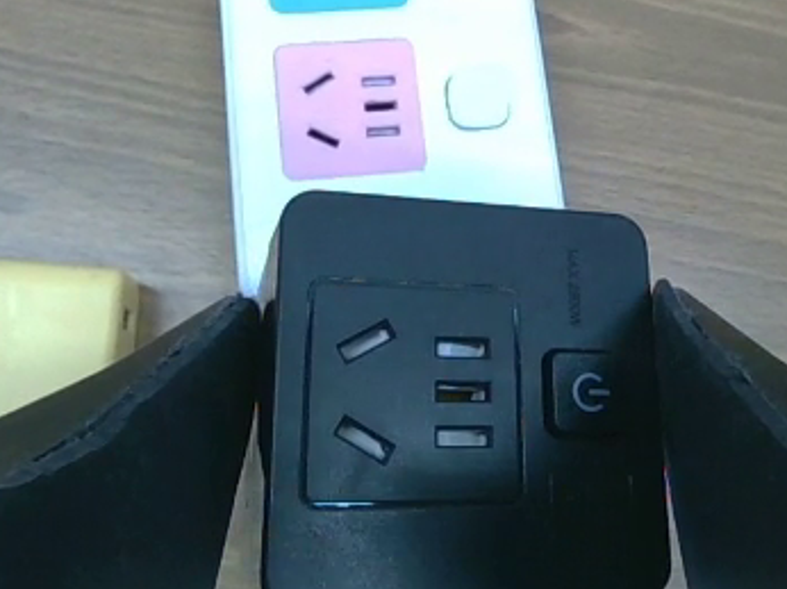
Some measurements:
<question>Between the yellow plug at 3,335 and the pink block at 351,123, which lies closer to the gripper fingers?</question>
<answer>the pink block</answer>
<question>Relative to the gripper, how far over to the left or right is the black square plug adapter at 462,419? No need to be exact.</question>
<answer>right 2 mm</answer>
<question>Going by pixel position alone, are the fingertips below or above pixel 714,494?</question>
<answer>above</answer>
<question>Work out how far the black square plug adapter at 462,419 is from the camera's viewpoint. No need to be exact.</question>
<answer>123 mm</answer>
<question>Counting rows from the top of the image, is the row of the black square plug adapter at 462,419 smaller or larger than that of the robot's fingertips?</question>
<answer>larger</answer>
